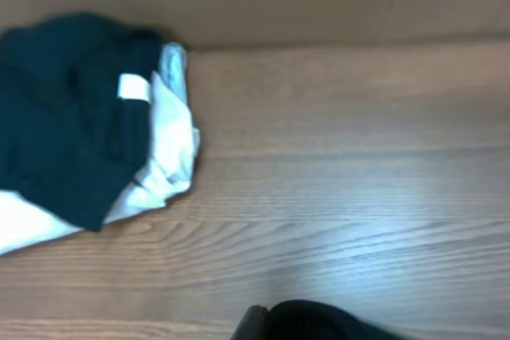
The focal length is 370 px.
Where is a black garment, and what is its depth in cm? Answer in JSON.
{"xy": [58, 143], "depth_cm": 40.6}
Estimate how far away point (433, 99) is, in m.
0.500
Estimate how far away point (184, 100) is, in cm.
48.6
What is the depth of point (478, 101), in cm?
49.4
